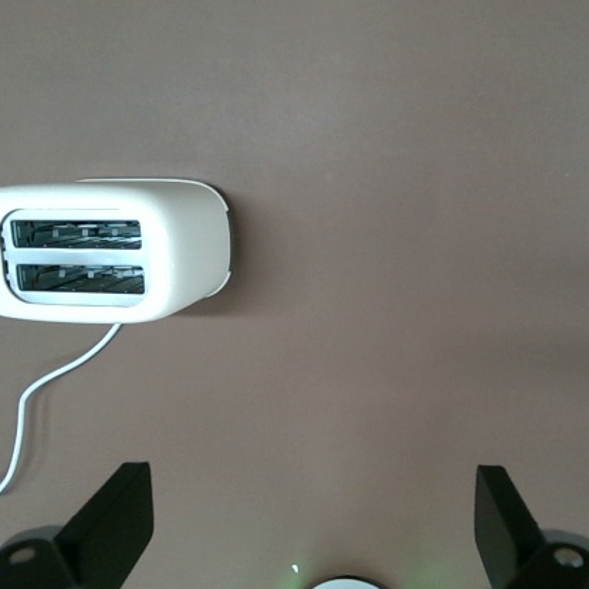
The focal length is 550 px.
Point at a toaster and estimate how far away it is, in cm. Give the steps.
Position in the image: (95, 251)
Endpoints: (89, 180), (98, 322)
Size in pixels = sqrt((98 - 89)^2 + (322 - 180)^2) = 142 px
Physical size ≈ 13.3 cm
Depth = focal length * physical size / size in pixels = 550 * 13.3 / 142 = 51.5 cm
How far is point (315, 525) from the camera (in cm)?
70.9
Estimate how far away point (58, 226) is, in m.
0.565
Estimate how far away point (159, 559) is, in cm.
75.0
